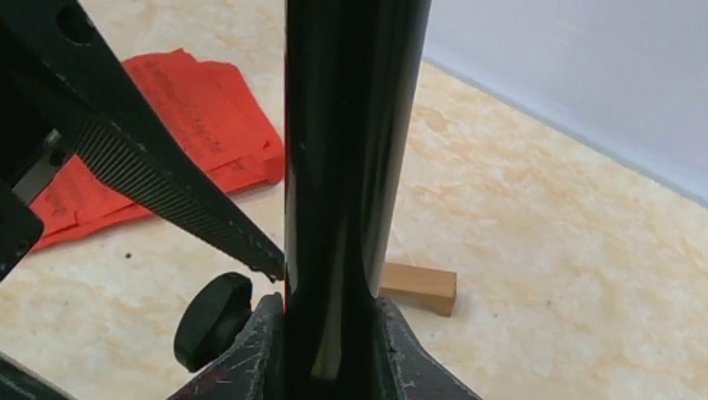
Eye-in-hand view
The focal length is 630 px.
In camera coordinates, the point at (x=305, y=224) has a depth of 10 cm.
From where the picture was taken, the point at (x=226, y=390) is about 9 cm away.
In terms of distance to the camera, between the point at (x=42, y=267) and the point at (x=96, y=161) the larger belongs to the point at (x=42, y=267).
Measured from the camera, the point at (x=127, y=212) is 51 cm away.
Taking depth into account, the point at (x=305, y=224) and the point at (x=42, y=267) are 44 cm apart.
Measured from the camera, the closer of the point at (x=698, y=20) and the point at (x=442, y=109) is the point at (x=698, y=20).
